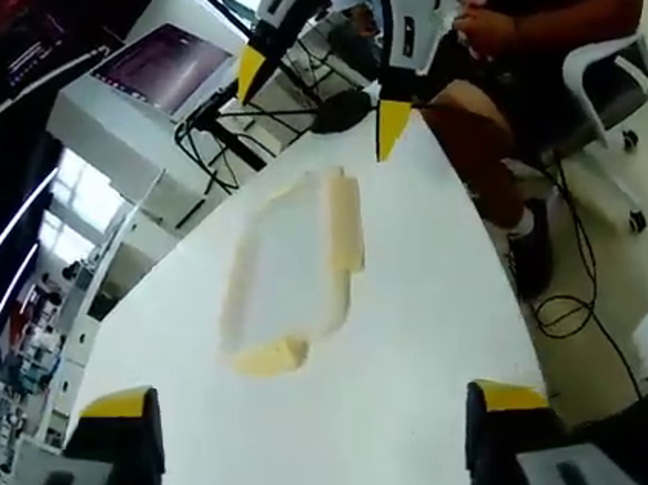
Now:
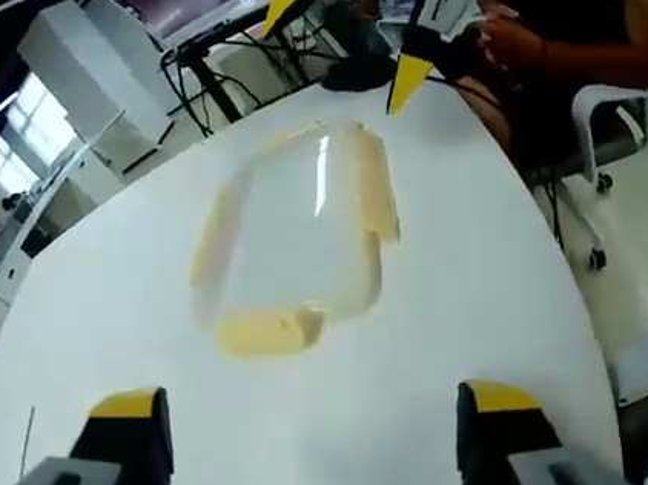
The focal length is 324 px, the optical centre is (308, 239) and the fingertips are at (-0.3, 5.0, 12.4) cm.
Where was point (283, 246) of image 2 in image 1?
[281, 289]
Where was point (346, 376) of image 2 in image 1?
[323, 386]
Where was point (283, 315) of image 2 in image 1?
[277, 343]
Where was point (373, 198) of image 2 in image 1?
[344, 240]
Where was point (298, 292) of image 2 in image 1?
[290, 325]
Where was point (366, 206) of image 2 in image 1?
[338, 247]
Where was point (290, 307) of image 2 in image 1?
[282, 337]
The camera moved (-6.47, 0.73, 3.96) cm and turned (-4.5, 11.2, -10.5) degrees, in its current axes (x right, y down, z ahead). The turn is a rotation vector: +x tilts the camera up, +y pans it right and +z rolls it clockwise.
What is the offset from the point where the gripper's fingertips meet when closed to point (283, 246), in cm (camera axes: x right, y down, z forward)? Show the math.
In image 1: (281, 289)
Lens distortion: small
With the camera's turn undone = (281, 289) rotated by (4.5, -11.2, 10.5) degrees = (209, 253)
Shift in x = 209 - 283 = -74 px
Pixels from centre = 209 - 308 = -99 px
Depth = (focal length × move right - pixels from centre × move ahead) / shift = (324 × (-6.47) - (-99) × 3.96) / (-74) = (-2096.28 - (-392.04)) / (-74) = -1704.24 / (-74) = 23.0 cm
Right of the camera = (x - centre x) × depth / focal length = (283 - 308) × 23.0 / 324 = -1.8 cm
Down from the camera = (y - centre y) × depth / focal length = (246 - 239) × 23.0 / 324 = 0.5 cm
From the fingertips = (right, down, depth) - fingertips = (-1.8, 0.5, 23.0) - (-0.3, 5.0, 12.4) = (-1.5, -4.5, 10.6) cm
Would the fingertips close on that exact spot? no
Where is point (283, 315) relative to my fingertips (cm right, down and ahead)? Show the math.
In image 1: (277, 343)
Lens distortion: small
With the camera's turn undone = (277, 343) rotated by (4.5, -11.2, 10.5) degrees = (196, 306)
Shift in x = 196 - 283 = -87 px
Pixels from centre = 196 - 308 = -112 px
Depth = (focal length × move right - pixels from centre × move ahead) / shift = (324 × (-6.47) - (-112) × 3.96) / (-87) = (-2096.28 - (-443.52)) / (-87) = -1652.76 / (-87) = 19.0 cm
Right of the camera = (x - centre x) × depth / focal length = (283 - 308) × 19.0 / 324 = -1.5 cm
Down from the camera = (y - centre y) × depth / focal length = (315 - 239) × 19.0 / 324 = 4.5 cm
From the fingertips = (right, down, depth) - fingertips = (-1.5, 4.5, 19.0) - (-0.3, 5.0, 12.4) = (-1.2, -0.5, 6.6) cm
Would the fingertips close on that exact spot? no
